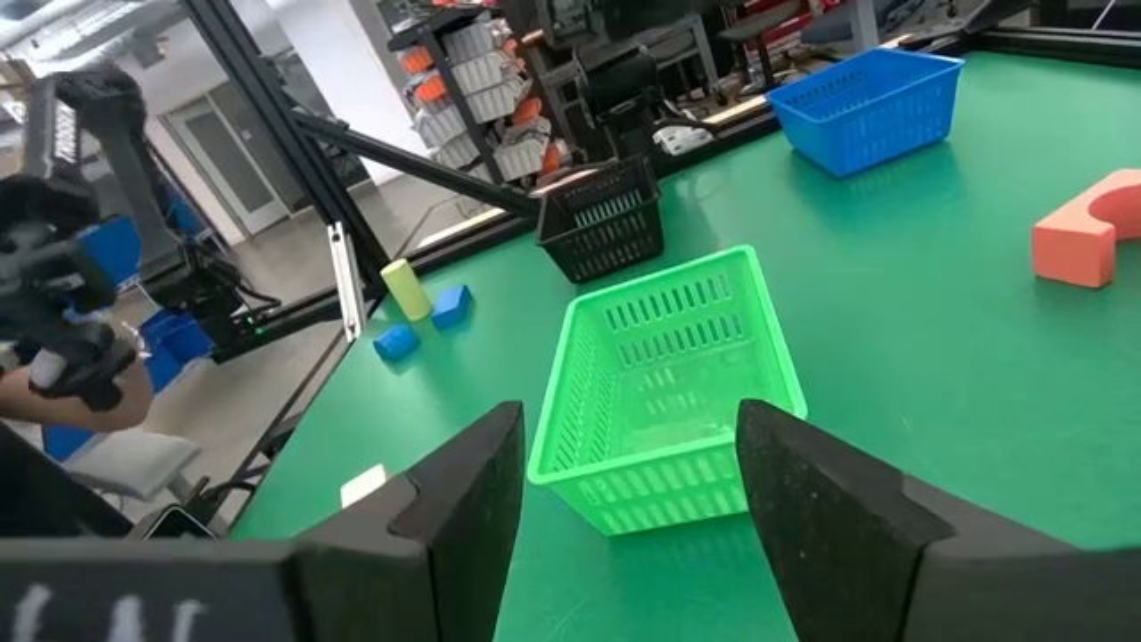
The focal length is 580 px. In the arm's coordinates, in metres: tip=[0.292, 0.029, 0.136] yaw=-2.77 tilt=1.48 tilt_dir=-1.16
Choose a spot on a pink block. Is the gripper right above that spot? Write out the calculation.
Pink block: pixel (1075, 238)
Spot straight below the gripper: below the picture
Gap right in the picture ≈ 0.196 m
Gap up in the picture ≈ 0.165 m
Picture right, in the arm's axes = (cos(yaw), sin(yaw)) = (cos(-2.77), sin(-2.77)) = (-0.932, -0.363)
Picture up, in the arm's axes = (-sin(yaw), cos(yaw)) = (0.363, -0.932)
Move = gap right × picture right + gap up × picture up = 0.196 × (-0.932, -0.363) + 0.165 × (0.363, -0.932) = (-0.123, -0.225) m
Target = tip + move = (0.292, 0.029) + (-0.123, -0.225) = (0.169, -0.196) m
Length of the move = √((-0.123)² + (-0.225)²) = 0.256 m
Lined up (within 0.02 m)? 0.256 ≥ 0.02, so no
